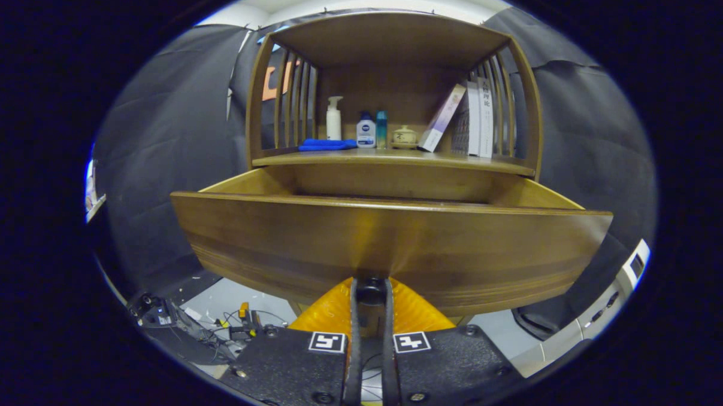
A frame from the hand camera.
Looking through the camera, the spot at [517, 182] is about 26.7 cm away.
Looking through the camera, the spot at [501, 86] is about 29.5 cm away.
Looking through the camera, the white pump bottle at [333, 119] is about 52.4 cm away.
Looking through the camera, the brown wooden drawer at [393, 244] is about 13.0 cm away.
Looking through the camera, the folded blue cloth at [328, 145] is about 49.3 cm away.
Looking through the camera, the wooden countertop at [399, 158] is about 28.5 cm away.
